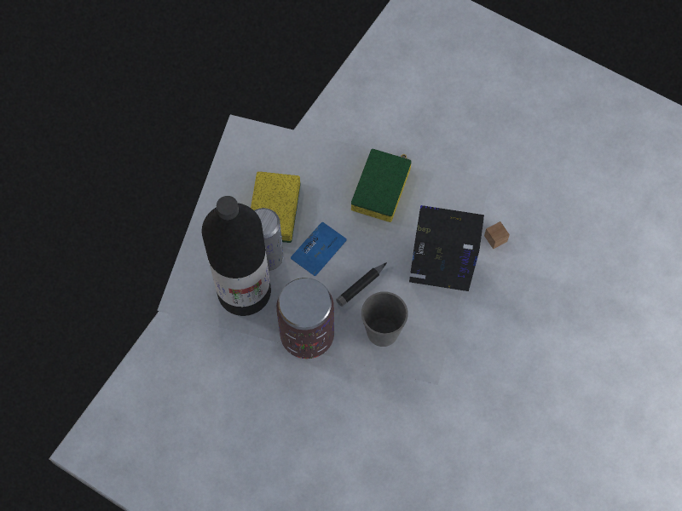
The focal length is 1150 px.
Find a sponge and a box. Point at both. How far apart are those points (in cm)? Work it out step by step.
Sponge: pixel (278, 198), depth ≈ 191.2 cm
Box: pixel (446, 248), depth ≈ 173.9 cm
Difference across the image ≈ 27.7 cm
Depth difference = 191.2 - 173.9 = 17.3 cm
Total distance = sqrt(difference across the image^2 + depth difference^2) = sqrt(27.7^2 + 17.3^2) = 32.7 cm
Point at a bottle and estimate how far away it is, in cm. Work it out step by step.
Location: (237, 256)
Opposite edges: (208, 259), (265, 251)
Span in pixels = sqrt((265 - 208)^2 + (259 - 251)^2) = 58 px
Physical span ≈ 8.5 cm
Depth = focal length * physical span / span in pixels = 1150 * 8.5 / 58 = 168.5 cm
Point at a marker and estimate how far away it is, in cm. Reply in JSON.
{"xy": [360, 285], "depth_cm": 186.2}
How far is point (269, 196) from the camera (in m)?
1.914
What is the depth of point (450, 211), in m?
1.753
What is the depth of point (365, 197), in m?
1.914
